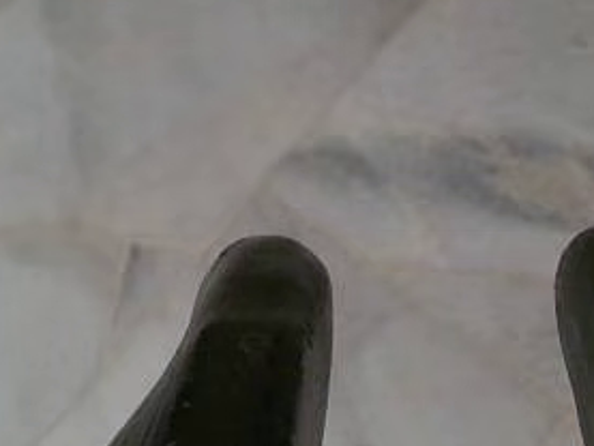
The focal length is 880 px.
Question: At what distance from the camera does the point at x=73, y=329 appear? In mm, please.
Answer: 770 millimeters or so.

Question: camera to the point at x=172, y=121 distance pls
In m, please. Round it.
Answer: Maybe 0.81 meters.

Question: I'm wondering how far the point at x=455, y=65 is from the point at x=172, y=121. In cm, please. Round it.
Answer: Close to 25 centimeters.

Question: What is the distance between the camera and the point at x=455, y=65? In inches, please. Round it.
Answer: 30 inches from the camera.

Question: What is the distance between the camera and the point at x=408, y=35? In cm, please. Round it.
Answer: Close to 78 centimeters.

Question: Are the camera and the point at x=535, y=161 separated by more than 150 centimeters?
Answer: No.

